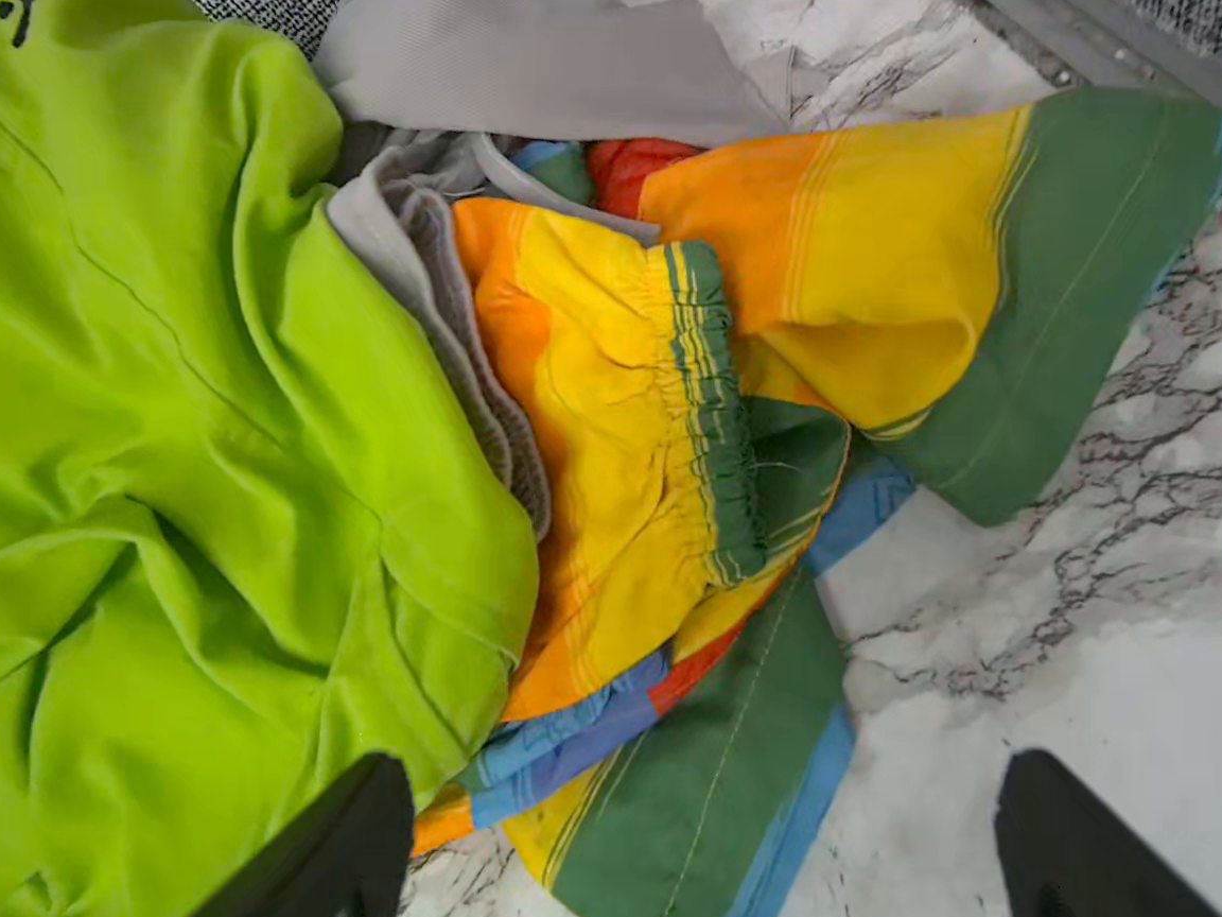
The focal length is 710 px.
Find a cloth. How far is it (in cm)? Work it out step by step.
Location: (477, 36)
Edge pixels: (336, 11), (721, 44)
Apparent span = √((721 − 336)² + (44 − 11)²) = 386 px
Actual span ≈ 13.8 cm
Depth = focal length × actual span / apparent span = 710 × 13.8 / 386 = 25.4 cm
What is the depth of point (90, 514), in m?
0.199
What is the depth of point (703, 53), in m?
0.284
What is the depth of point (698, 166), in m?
0.225
